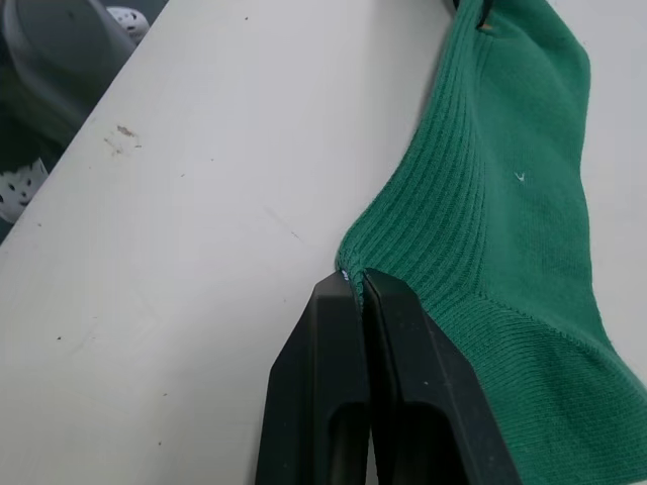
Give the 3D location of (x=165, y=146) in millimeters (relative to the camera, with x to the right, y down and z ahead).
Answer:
(-45, -27, 112)

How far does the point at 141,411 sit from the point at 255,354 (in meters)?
0.03

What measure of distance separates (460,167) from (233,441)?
0.09 meters

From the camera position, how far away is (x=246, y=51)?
0.13 meters

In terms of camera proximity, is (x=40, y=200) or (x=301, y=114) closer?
(x=40, y=200)

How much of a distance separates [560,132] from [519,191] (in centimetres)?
4.1

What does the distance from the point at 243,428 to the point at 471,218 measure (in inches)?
3.12

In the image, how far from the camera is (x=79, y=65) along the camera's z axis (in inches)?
3.92

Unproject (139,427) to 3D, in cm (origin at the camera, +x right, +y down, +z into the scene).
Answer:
(-4.1, 4.1, 8.6)

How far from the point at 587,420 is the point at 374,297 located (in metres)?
0.07

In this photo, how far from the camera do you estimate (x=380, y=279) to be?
0.09 m

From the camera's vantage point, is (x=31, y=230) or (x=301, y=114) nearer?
(x=31, y=230)

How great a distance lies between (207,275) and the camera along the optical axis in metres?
0.10

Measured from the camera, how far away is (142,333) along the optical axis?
0.304 ft

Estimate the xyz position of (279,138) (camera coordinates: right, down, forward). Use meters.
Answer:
(-0.014, -0.031, 0.121)

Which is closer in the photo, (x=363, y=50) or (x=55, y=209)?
(x=55, y=209)

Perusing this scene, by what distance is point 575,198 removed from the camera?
0.445 ft

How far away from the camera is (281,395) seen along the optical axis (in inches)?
2.41

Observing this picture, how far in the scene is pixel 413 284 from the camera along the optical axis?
0.332 ft

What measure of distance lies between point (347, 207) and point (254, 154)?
32 mm

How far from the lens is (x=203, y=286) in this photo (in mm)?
100
